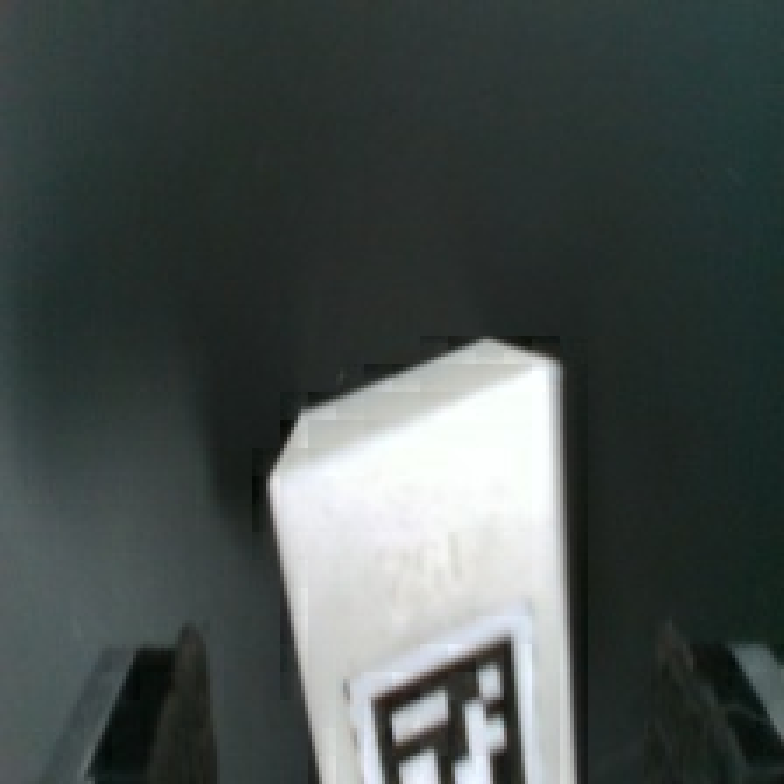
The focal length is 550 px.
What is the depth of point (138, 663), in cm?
7.7
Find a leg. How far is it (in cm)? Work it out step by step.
Location: (428, 561)
Opposite edges: (280, 572), (567, 559)
Size in the image = √((567 − 280)² + (572 − 559)²) = 287 px
Physical size ≈ 3.7 cm
Depth = focal length × physical size / size in the image = 550 × 3.7 / 287 = 7.1 cm
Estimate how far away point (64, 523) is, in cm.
9.8
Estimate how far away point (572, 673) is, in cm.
11.9
